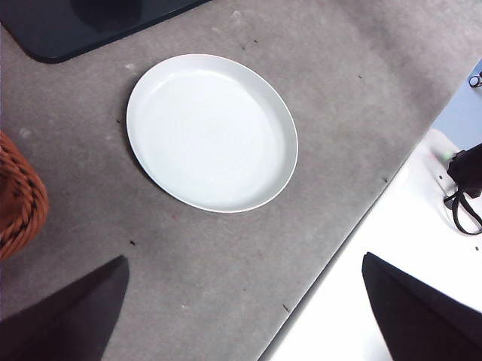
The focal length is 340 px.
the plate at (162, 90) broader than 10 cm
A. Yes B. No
A
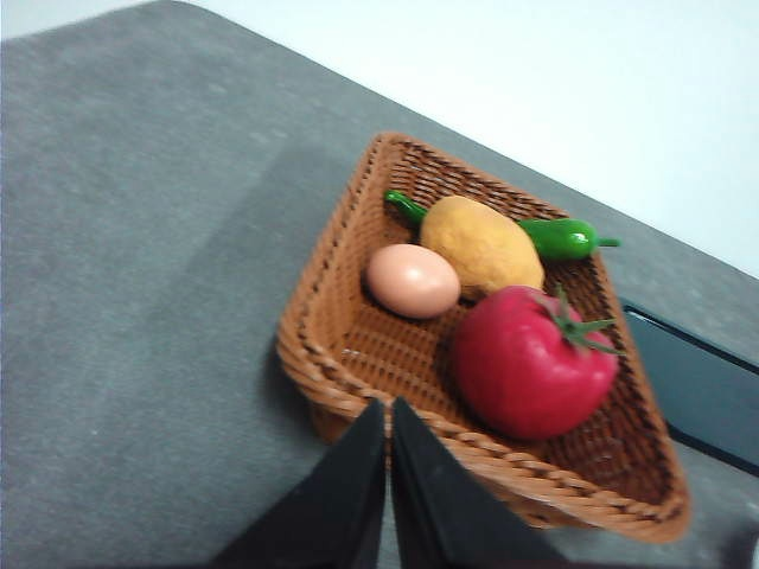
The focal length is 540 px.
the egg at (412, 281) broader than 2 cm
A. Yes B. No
A
